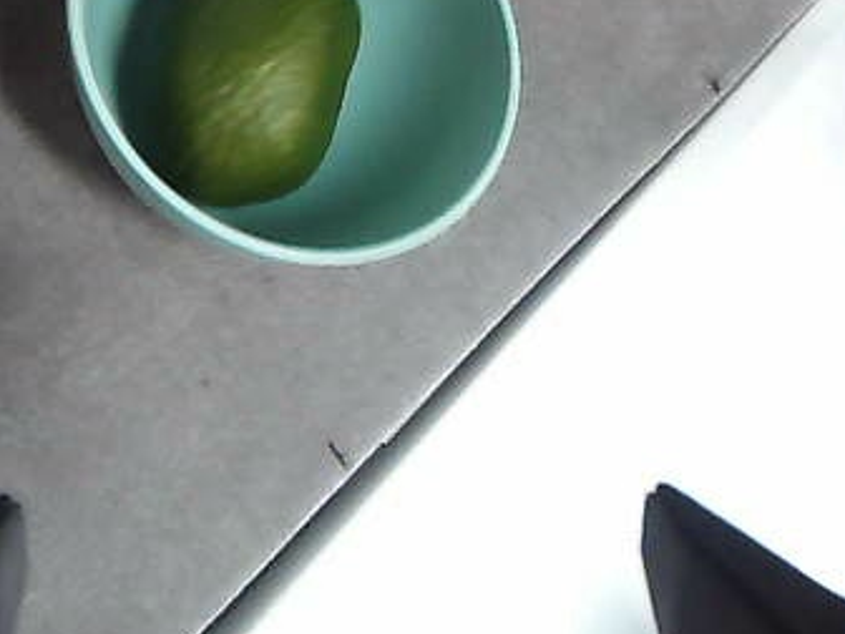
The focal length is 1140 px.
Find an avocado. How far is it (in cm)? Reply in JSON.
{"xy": [247, 59], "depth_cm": 29.7}
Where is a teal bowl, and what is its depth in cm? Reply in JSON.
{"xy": [458, 147], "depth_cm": 32.5}
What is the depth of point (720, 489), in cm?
39.9
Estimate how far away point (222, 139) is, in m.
0.30
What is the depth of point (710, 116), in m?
0.44
